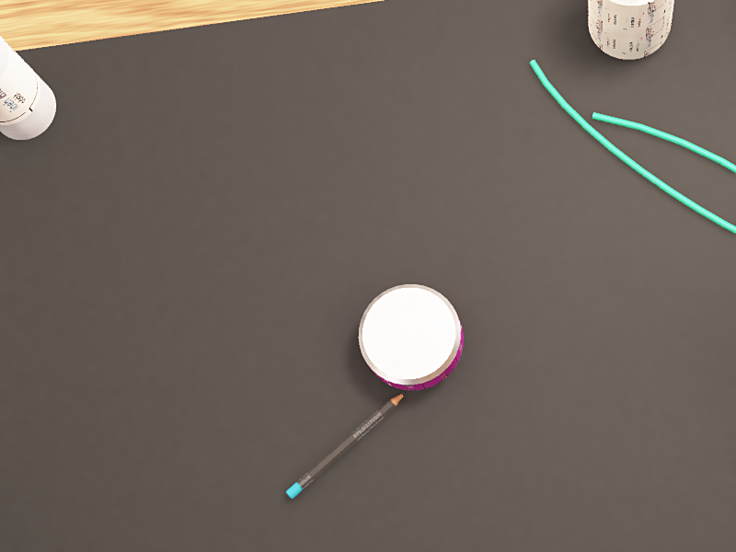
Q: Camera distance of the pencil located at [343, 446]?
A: 1.23 m
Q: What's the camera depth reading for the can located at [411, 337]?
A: 1.21 m
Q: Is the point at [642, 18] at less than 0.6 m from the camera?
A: no
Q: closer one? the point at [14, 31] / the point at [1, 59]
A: the point at [1, 59]
